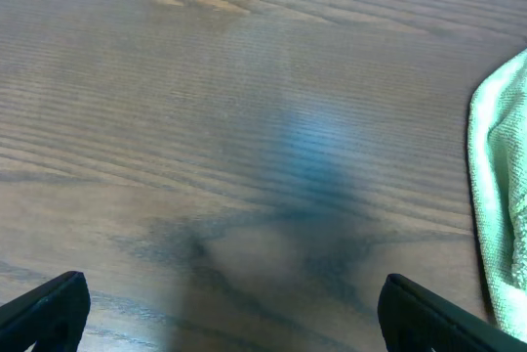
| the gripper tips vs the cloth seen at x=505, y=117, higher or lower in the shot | Lower |
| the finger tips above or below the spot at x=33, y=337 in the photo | Above |
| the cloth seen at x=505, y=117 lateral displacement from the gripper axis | Right: 20 centimeters |
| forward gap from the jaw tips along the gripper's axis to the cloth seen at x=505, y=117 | 15 centimeters |
